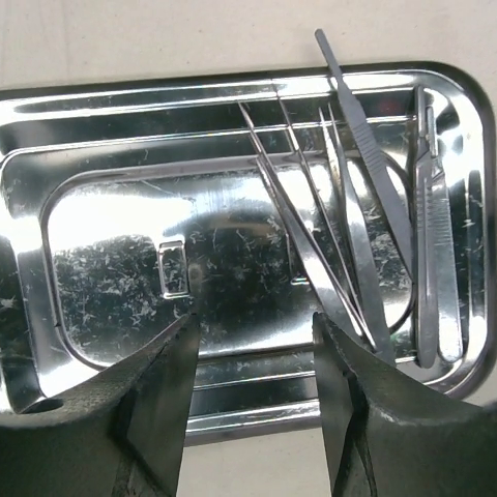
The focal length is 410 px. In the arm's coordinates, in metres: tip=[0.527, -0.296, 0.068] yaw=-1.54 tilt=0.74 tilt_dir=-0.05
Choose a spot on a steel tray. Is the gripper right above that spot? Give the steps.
Steel tray: pixel (108, 206)
Spot straight below the gripper: (253, 295)
Error right in the image: about -0.065 m
Error up in the image: about 0.041 m
Image right, in the arm's axes = (cos(yaw), sin(yaw)) = (cos(-1.54), sin(-1.54)) = (0.031, -1.000)
Image up, in the arm's axes = (-sin(yaw), cos(yaw)) = (1.000, 0.031)
Move = error right * image right + error up * image up = -0.065 * (0.031, -1.000) + 0.041 * (1.000, 0.031) = (0.039, 0.066) m
New position = tip + move = (0.527, -0.296) + (0.039, 0.066) = (0.566, -0.230) m
Length of the move = sqrt(0.039^2 + 0.066^2) = 0.077 m
Lined up (within 0.02 m)? 0.077 >= 0.02, so no
